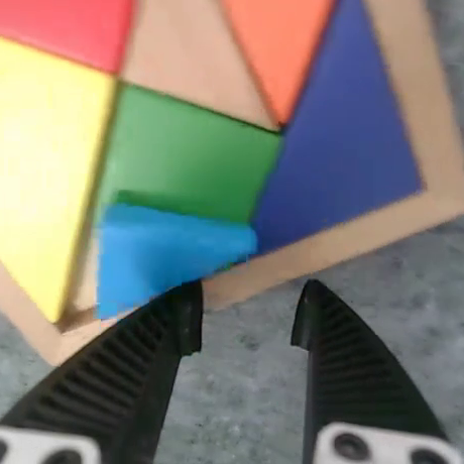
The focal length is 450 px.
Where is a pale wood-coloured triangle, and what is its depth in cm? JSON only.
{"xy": [180, 62], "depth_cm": 9.6}
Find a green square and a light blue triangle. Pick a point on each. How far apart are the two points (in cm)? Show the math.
Green square: pixel (188, 156), depth ≈ 10.5 cm
Light blue triangle: pixel (162, 256), depth ≈ 11.2 cm
Gap in the image plane ≈ 2.4 cm
Depth gap = 11.2 − 10.5 = 0.7 cm
Distance = √(gap in the image plane² + depth gap²) = √(2.4² + 0.7²) = 2.5 cm
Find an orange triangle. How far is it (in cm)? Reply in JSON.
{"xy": [279, 25], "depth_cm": 9.2}
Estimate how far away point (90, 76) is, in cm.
9.6
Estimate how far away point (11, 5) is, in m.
0.09
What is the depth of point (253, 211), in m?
0.11
